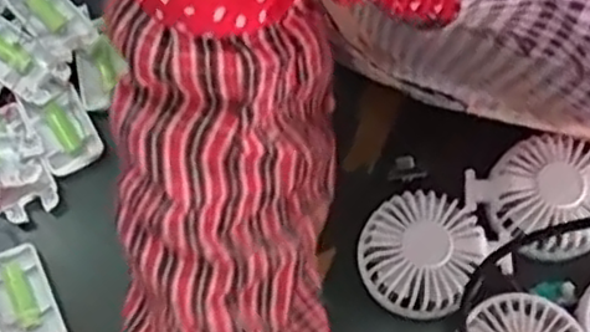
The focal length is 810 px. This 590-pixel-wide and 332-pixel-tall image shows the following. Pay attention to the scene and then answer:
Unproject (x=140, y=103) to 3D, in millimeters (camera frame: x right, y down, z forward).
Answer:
(-67, -27, 349)

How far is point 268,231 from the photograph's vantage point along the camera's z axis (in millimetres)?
390

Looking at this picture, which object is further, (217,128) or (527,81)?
(527,81)

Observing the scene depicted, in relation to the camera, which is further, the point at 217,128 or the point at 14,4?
the point at 14,4

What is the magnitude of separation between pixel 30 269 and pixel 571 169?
39.9 cm

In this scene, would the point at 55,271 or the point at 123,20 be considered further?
the point at 55,271

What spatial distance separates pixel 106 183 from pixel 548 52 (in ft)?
1.334

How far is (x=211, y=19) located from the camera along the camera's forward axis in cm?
30.1

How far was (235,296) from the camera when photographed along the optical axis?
38.3cm

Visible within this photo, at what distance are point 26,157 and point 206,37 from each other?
0.350 metres

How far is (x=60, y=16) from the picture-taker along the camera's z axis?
2.135 feet

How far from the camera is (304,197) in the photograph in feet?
1.317

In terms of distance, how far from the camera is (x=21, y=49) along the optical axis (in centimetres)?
63.6

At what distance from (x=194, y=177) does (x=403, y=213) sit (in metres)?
0.261

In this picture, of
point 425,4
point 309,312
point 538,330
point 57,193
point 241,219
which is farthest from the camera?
point 57,193

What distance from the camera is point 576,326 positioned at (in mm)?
545

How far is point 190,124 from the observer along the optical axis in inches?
13.35

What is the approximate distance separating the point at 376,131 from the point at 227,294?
29.9 cm

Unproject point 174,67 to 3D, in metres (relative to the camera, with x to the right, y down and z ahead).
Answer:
(-0.047, -0.039, 0.315)

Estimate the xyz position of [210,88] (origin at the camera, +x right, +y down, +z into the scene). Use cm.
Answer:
(-3.4, -3.1, 32.3)

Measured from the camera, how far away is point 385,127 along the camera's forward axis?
0.651m

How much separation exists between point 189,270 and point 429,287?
23.0cm

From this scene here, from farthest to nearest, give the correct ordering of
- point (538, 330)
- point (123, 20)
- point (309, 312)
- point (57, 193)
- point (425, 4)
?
point (57, 193) → point (538, 330) → point (309, 312) → point (123, 20) → point (425, 4)
